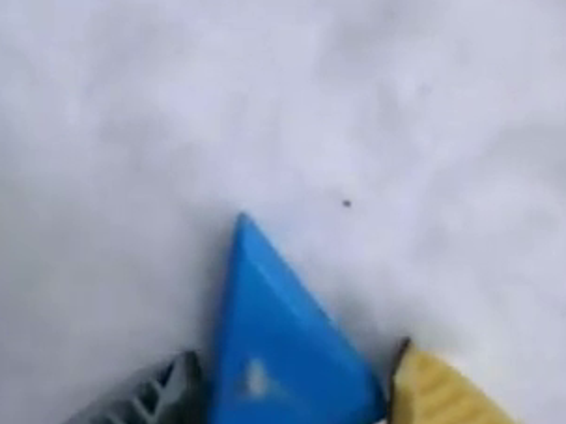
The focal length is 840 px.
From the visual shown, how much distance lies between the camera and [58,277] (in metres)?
0.11

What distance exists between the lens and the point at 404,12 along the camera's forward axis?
0.10 meters

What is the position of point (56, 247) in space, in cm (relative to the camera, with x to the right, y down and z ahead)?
(-3.0, 0.5, 11.2)

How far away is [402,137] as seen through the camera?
10.8cm

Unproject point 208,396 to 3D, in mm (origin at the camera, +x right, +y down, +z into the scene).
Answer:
(-11, 26, 118)

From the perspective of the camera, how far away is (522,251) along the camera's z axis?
115 millimetres

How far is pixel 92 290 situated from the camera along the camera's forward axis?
0.12m

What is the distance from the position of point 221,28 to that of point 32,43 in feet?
0.07

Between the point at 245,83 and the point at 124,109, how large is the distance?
16 millimetres

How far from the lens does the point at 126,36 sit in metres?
0.10

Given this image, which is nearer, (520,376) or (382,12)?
(382,12)

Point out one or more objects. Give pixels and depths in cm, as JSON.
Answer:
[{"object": "small blue triangle", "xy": [275, 376], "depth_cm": 11.2}]

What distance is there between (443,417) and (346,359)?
1.5 cm

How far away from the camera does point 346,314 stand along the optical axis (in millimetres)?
118

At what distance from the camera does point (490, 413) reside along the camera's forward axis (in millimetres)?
107
